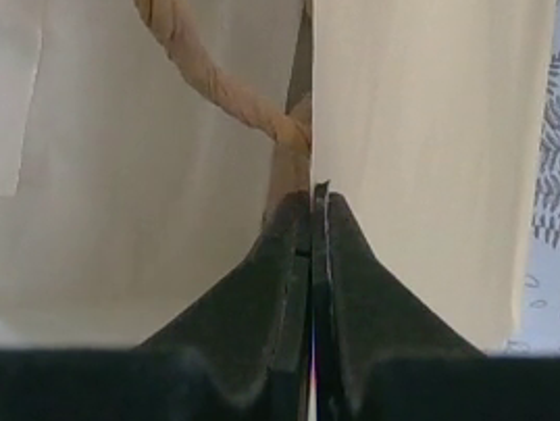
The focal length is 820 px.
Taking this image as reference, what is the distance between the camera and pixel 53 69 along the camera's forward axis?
240 millimetres

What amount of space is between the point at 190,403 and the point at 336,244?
0.079m

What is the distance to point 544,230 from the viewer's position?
0.424m

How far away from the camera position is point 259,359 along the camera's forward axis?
3.10 inches

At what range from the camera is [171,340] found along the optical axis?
0.085 meters

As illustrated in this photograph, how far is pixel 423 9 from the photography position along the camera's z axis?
0.179 m

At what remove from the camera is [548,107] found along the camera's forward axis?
1.384 ft

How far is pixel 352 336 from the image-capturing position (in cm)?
8.4

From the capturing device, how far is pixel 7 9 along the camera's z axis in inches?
8.88

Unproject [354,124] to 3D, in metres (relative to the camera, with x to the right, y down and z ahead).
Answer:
(0.014, -0.016, 0.150)

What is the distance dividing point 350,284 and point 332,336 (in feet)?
0.053

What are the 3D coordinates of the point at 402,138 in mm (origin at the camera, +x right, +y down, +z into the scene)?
(26, -15, 172)

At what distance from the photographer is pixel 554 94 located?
422 millimetres

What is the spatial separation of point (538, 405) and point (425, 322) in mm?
56

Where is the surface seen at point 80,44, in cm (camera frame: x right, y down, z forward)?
(-6.0, -5.0, 24.4)
